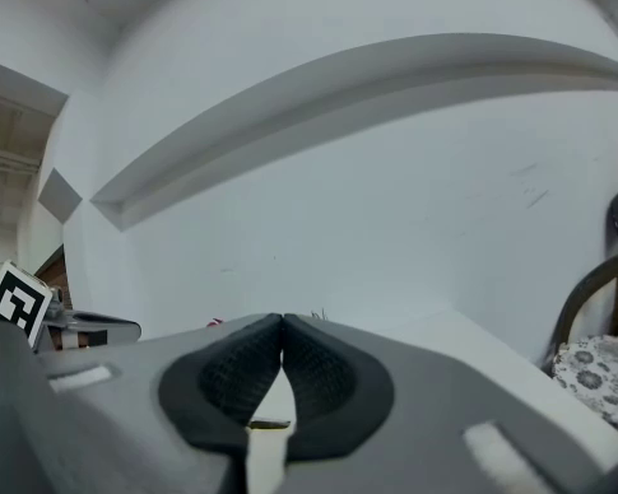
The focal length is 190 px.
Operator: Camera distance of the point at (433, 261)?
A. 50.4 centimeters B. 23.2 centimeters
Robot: A.
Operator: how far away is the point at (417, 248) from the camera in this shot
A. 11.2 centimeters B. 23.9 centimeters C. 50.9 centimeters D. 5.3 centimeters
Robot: C.
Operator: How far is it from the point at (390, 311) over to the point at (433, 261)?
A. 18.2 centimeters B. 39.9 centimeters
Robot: A.
